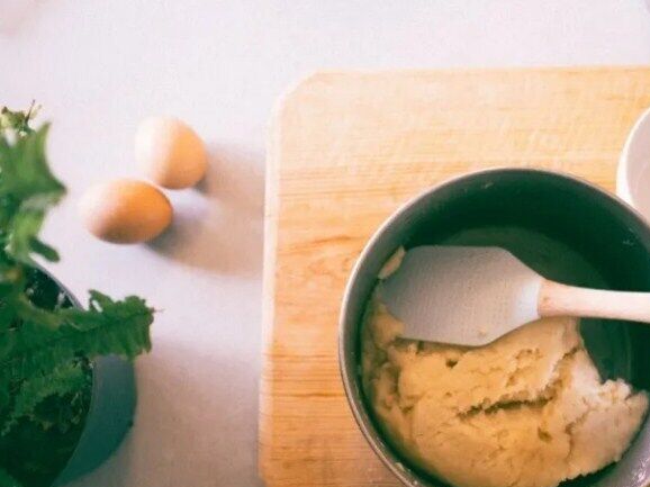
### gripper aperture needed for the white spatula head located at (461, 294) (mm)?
My estimate is 53 millimeters.

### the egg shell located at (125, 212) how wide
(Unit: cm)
Around 4.0 centimeters, I'd say.

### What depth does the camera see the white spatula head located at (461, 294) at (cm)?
Roughly 66.1 centimeters.

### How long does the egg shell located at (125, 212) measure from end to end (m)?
It's about 0.057 meters long.

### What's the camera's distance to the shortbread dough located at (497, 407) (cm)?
That's 66.2 centimeters.

